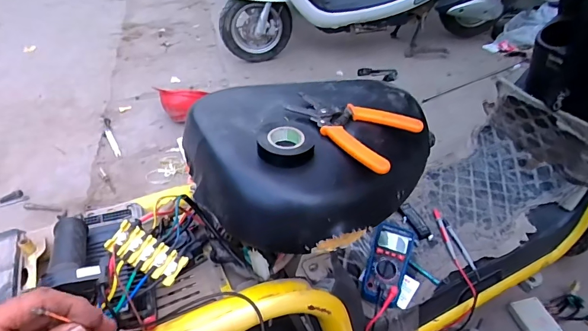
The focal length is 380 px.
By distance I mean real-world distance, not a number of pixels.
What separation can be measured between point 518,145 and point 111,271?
78.3 cm

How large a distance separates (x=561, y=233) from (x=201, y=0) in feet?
8.438

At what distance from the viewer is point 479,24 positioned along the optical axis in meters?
1.755

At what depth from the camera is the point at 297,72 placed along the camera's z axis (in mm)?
1901

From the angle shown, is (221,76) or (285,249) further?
(221,76)

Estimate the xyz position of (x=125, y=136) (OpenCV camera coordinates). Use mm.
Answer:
(-713, -124, 1625)

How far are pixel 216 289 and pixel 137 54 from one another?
6.417 ft

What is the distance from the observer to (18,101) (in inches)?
72.15

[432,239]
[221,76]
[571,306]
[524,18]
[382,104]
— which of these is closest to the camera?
[382,104]

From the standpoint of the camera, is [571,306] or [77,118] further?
[77,118]

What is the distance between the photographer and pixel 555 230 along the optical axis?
739mm

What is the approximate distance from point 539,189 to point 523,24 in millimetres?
1167

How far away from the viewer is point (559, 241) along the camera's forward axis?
0.749m

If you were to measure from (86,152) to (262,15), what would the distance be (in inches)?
38.35

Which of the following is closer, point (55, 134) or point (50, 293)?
point (50, 293)

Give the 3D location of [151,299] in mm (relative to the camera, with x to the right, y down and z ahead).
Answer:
(-174, 163, 470)

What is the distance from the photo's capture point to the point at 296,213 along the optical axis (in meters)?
0.382

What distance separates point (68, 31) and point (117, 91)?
2.999ft

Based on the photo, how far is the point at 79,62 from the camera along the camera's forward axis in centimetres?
210.0

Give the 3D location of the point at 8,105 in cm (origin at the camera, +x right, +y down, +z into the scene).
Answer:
(-134.4, -28.0, 180.6)

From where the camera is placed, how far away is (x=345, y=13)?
5.737 ft

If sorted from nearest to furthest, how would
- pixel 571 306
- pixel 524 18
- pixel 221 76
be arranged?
pixel 571 306 < pixel 524 18 < pixel 221 76

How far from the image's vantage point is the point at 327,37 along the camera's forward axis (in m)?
1.827
